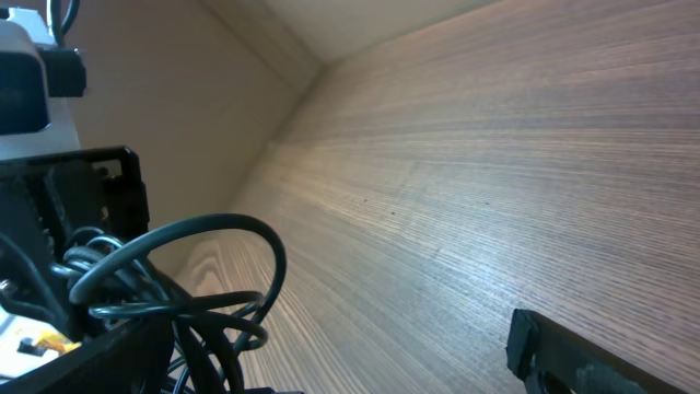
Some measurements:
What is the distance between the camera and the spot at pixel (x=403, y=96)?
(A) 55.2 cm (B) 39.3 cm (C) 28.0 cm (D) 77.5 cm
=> A
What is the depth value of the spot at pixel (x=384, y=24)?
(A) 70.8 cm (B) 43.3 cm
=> A
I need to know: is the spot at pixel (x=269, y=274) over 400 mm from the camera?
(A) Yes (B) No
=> A
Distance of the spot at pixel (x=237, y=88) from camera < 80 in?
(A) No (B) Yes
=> B
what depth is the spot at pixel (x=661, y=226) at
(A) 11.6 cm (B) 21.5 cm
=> B
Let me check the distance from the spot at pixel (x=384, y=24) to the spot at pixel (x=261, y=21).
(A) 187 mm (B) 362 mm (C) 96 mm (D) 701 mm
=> B
